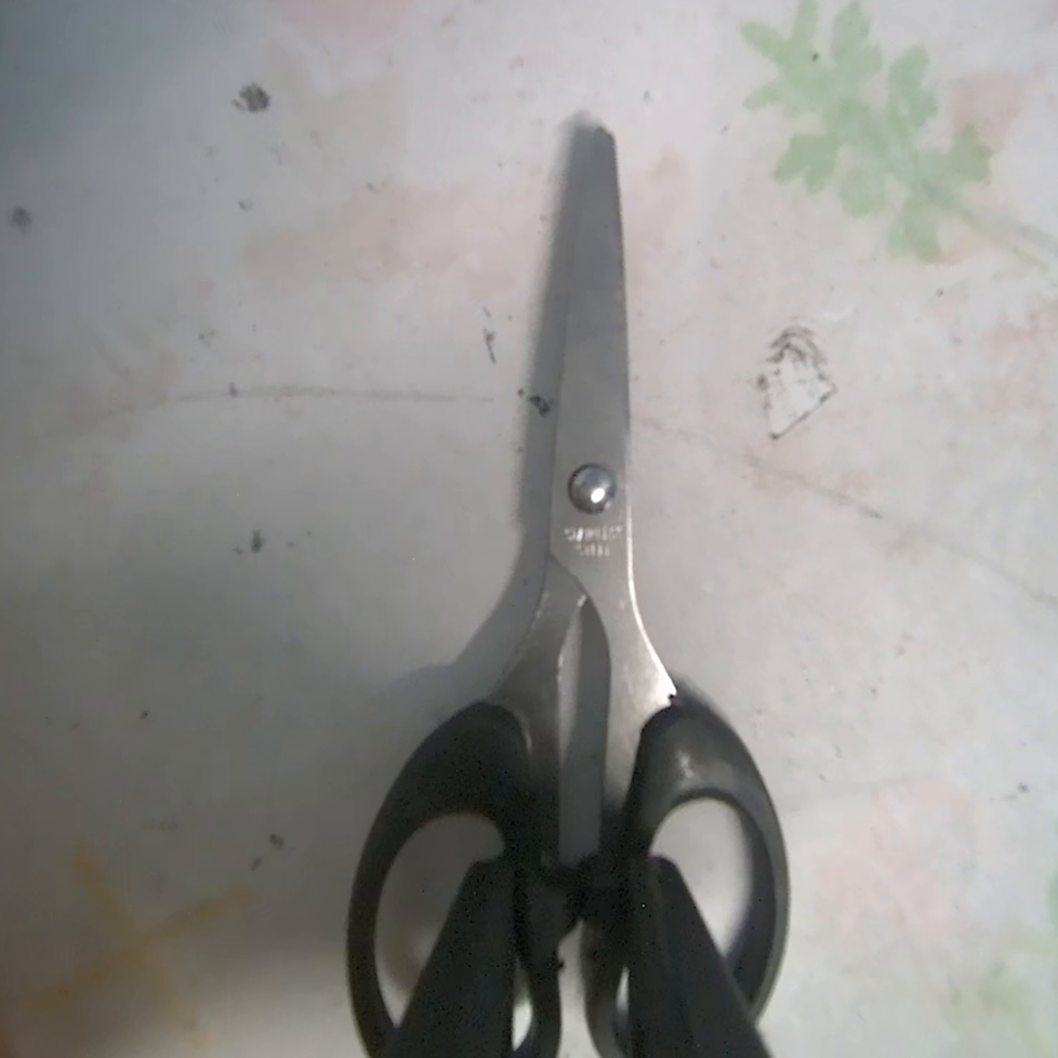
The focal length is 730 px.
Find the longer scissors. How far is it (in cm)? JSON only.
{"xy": [488, 764], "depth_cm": 9.2}
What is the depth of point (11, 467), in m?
0.088
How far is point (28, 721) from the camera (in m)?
0.092
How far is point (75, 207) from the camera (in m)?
0.085
